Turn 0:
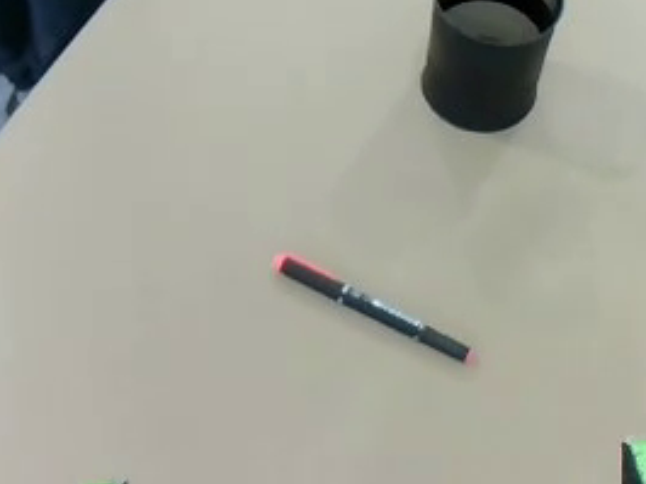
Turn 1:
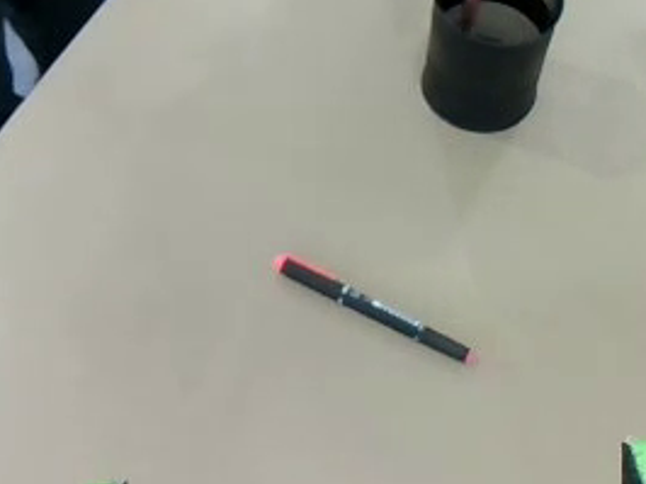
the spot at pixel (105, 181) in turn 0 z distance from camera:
58.9 cm.
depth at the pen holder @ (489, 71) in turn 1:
53.9 cm.
